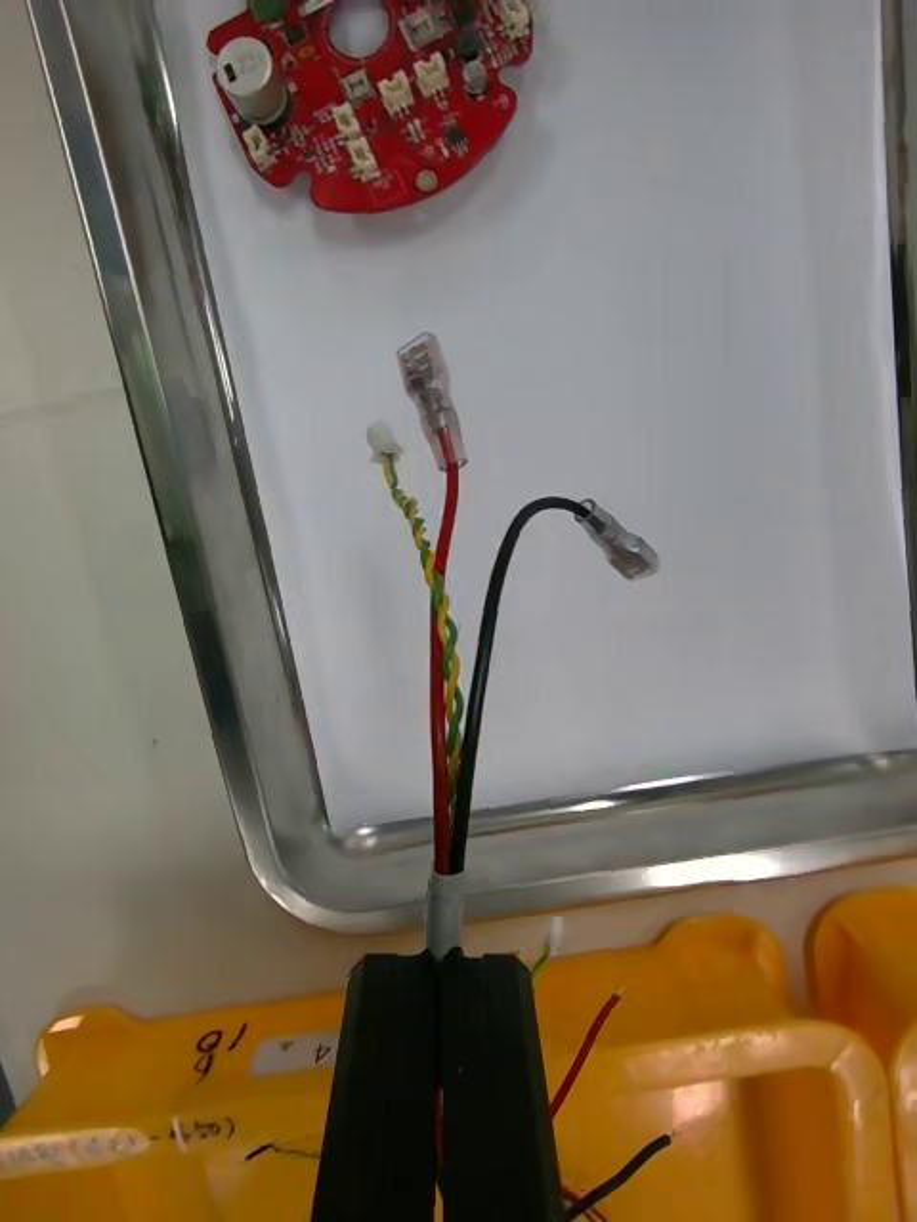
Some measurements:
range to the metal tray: 8.2 inches.
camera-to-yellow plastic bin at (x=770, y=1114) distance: 11.2 inches.
